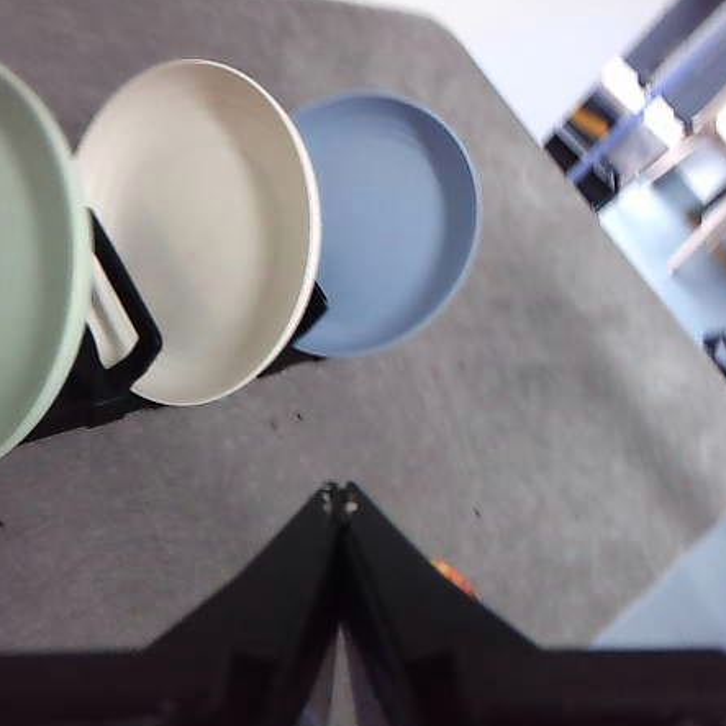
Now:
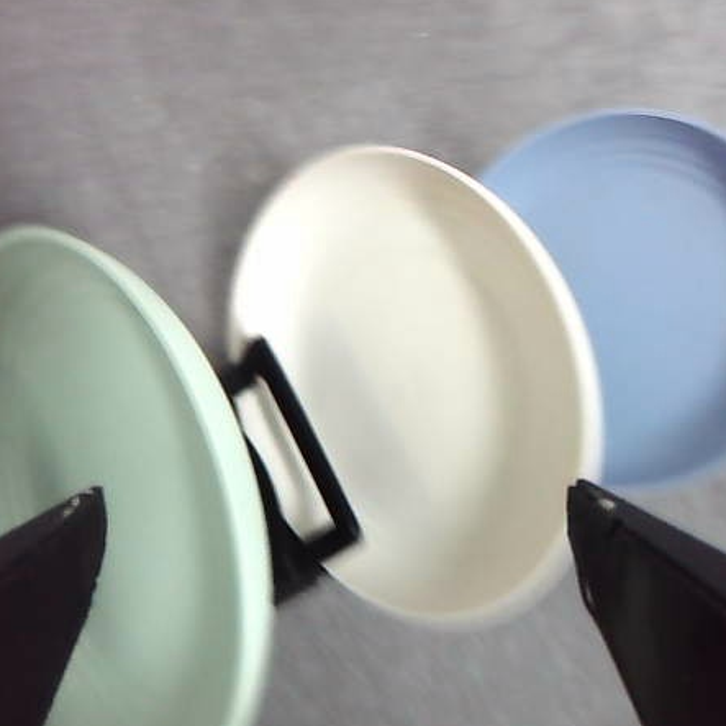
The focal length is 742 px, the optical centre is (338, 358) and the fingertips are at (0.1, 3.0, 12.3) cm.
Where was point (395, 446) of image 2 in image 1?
[190, 292]
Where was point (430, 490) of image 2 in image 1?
[214, 319]
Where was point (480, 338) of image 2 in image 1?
[254, 202]
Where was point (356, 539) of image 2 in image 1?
[158, 349]
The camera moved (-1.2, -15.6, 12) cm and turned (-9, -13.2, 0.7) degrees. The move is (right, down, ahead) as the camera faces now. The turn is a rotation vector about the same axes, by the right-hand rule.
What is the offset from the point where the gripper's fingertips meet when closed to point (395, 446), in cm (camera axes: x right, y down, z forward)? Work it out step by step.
Same point in image 1: (190, 292)
Lens distortion: small
Without the rotation = (190, 292) rotated by (9, 13.2, -0.7) degrees = (360, 175)
Shift in y = 175 − 446 = -271 px
Pixels from centre = 175 − 358 = -183 px
Depth = (focal length × move down − pixels from centre × move ahead) / shift = (742 × (-15.6) − (-183) × 12) / (-271) = (-11575.2 − (-2196)) / (-271) = -9379.2 / (-271) = 34.6 cm
Right of the camera = (x − centre x) × depth / focal length = (395 − 338) × 34.6 / 742 = 2.7 cm
Down from the camera = (y − centre y) × depth / focal length = (446 − 358) × 34.6 / 742 = 4.1 cm
Offset = (right, down, depth) − fingertips = (2.7, 4.1, 34.6) − (0.1, 3.0, 12.3) = (2.6, 1.1, 22.3) cm
Between the fingers? no
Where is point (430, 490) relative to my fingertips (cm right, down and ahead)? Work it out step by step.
Same point in image 1: (214, 319)
Lens distortion: small
Without the rotation = (214, 319) rotated by (9, 13.2, -0.7) degrees = (385, 201)
Shift in y = 201 − 490 = -289 px
Pixels from centre = 201 − 358 = -157 px
Depth = (focal length × move down − pixels from centre × move ahead) / shift = (742 × (-15.6) − (-157) × 12) / (-289) = (-11575.2 − (-1884)) / (-289) = -9691.2 / (-289) = 33.5 cm
Right of the camera = (x − centre x) × depth / focal length = (430 − 338) × 33.5 / 742 = 4.2 cm
Down from the camera = (y − centre y) × depth / focal length = (490 − 358) × 33.5 / 742 = 6.0 cm
Offset = (right, down, depth) − fingertips = (4.2, 6.0, 33.5) − (0.1, 3.0, 12.3) = (4.1, 3.0, 21.2) cm
Between the fingers? no
